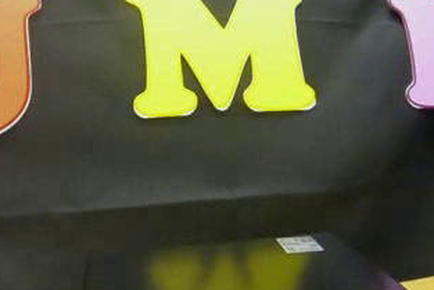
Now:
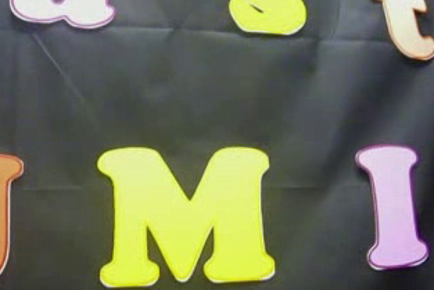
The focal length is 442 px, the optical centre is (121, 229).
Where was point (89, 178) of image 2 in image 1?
[114, 8]
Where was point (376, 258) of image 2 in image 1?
[414, 96]
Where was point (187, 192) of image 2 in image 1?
[220, 19]
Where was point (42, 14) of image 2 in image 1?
out of view
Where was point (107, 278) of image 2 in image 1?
[142, 109]
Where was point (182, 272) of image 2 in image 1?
[221, 101]
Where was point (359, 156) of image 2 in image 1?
out of view
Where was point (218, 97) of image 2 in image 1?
out of view
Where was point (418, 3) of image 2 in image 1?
out of view
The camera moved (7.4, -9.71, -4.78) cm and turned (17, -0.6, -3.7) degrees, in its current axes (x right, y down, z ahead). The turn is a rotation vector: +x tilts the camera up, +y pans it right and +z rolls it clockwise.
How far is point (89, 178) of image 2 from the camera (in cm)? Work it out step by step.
Same point in image 1: (114, 8)
Lens distortion: too large to triangulate
Estimated depth ≈ 79.2 cm
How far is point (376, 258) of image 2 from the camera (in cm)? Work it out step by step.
Same point in image 1: (414, 96)
Lens distortion: too large to triangulate
Estimated depth ≈ 78.9 cm
